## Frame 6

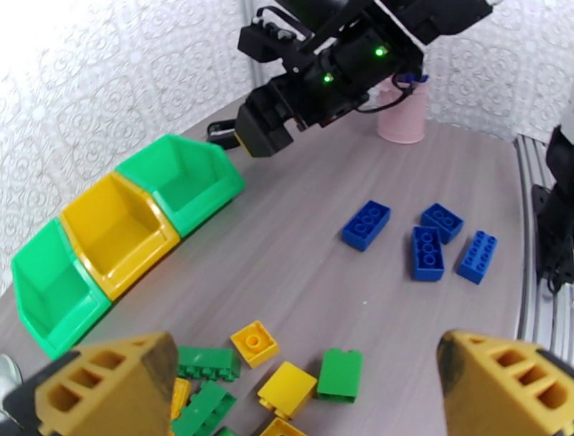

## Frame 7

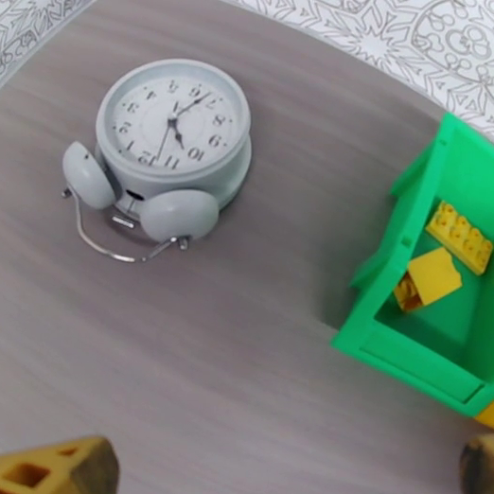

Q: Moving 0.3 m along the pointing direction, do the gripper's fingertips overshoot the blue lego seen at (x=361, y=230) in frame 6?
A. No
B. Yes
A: B
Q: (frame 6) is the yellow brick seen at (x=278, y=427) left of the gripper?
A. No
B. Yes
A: B
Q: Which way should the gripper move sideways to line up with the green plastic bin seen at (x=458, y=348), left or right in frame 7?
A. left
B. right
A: B
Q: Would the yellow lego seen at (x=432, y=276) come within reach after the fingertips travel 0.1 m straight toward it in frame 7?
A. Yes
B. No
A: B
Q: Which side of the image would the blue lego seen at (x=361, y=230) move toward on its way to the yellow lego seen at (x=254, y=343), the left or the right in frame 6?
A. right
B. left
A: B
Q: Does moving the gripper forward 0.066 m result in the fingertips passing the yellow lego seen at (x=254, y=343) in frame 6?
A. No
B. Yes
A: A
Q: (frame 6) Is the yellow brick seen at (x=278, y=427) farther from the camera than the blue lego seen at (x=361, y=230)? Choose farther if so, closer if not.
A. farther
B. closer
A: B
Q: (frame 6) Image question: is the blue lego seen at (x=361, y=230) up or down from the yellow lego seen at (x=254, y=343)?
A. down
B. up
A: B
